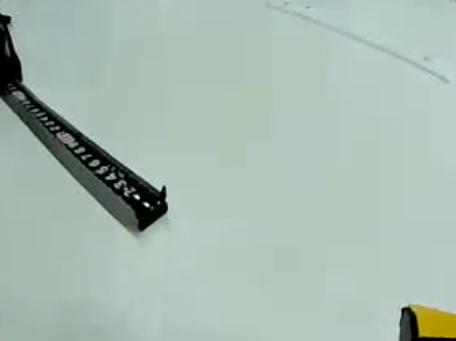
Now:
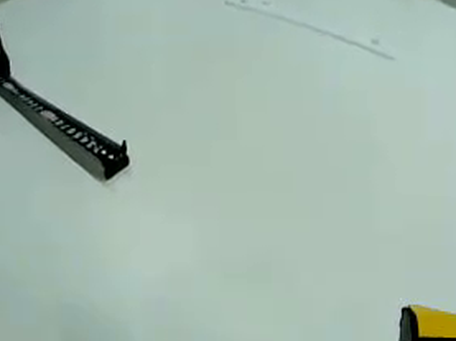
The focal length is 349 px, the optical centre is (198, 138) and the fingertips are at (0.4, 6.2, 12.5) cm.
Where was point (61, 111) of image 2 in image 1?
[76, 128]
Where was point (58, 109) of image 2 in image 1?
[72, 126]
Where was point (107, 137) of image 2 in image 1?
[120, 162]
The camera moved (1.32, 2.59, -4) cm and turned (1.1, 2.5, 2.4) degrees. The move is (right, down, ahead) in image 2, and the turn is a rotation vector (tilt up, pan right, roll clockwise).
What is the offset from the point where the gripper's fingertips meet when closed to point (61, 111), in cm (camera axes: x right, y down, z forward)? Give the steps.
Match in image 1: (76, 128)
Lens distortion: small
Corrected for the turn = (76, 128) rotated by (-1.1, -2.5, -2.4) degrees = (58, 140)
Shift in y = 140 - 111 = 29 px
Pixels from centre = 140 - 138 = 2 px
Depth = (focal length * move down - pixels from centre * move ahead) / shift = (349 * 2.59 - 2 * (-4)) / 29 = (903.91 - (-8)) / 29 = 911.91 / 29 = 31.4 cm
Right of the camera ≈ -13.0 cm
Down from the camera ≈ -2.6 cm
From the fingertips = (right, down, depth) - fingertips = (-13.0, -2.6, 31.4) - (0.4, 6.2, 12.5) = (-13.4, -8.8, 18.9) cm
Would closing now pinch that exact spot? no
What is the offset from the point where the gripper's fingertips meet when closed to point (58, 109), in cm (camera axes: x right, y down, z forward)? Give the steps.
Match in image 1: (72, 126)
Lens distortion: small
Corrected for the turn = (72, 126) rotated by (-1.1, -2.5, -2.4) degrees = (54, 138)
Shift in y = 138 - 109 = 29 px
Pixels from centre = 138 - 138 = 0 px
Depth = (focal length * move down - pixels from centre * move ahead) / shift = (349 * 2.59 - 0 * (-4)) / 29 = (903.91 - 0) / 29 = 903.91 / 29 = 31.2 cm
Right of the camera ≈ -13.3 cm
Down from the camera ≈ -2.8 cm
From the fingertips = (right, down, depth) - fingertips = (-13.3, -2.8, 31.2) - (0.4, 6.2, 12.5) = (-13.7, -9.0, 18.7) cm
Would closing now pinch that exact spot? no
